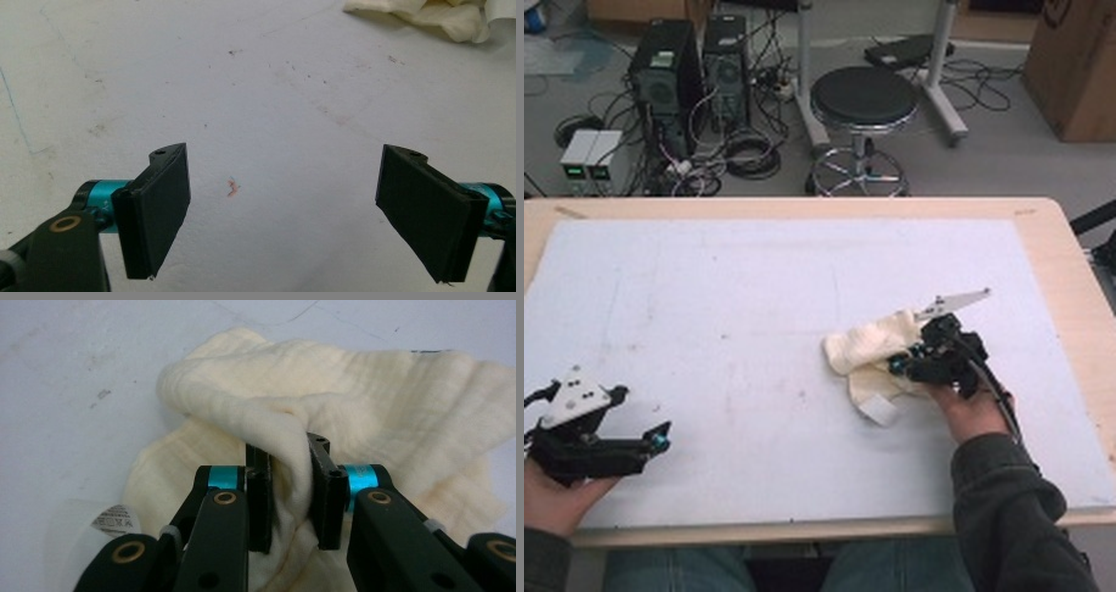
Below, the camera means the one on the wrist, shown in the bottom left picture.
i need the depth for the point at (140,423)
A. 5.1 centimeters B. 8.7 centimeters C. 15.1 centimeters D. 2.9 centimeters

C. 15.1 centimeters

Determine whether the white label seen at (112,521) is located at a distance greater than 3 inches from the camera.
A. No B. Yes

B. Yes

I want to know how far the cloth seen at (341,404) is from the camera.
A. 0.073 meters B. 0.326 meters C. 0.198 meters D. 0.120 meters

D. 0.120 meters

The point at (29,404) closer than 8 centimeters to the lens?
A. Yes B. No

B. No

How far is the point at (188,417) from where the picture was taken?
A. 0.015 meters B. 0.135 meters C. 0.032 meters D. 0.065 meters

B. 0.135 meters

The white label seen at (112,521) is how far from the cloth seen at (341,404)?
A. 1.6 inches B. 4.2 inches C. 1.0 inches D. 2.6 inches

B. 4.2 inches

